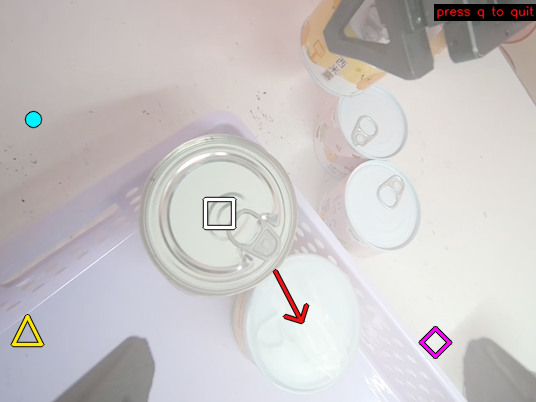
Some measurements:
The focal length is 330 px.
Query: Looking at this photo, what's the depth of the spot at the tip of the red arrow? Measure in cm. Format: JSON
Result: {"answer_cm": 20.9}
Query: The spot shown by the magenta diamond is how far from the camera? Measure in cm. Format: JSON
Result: {"answer_cm": 31.8}
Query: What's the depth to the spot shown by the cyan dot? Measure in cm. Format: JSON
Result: {"answer_cm": 28.6}
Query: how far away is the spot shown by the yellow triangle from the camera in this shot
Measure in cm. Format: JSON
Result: {"answer_cm": 25.2}
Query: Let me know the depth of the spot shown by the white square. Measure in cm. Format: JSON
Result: {"answer_cm": 19.1}
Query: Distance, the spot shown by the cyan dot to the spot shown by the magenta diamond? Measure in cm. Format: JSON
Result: {"answer_cm": 40.1}
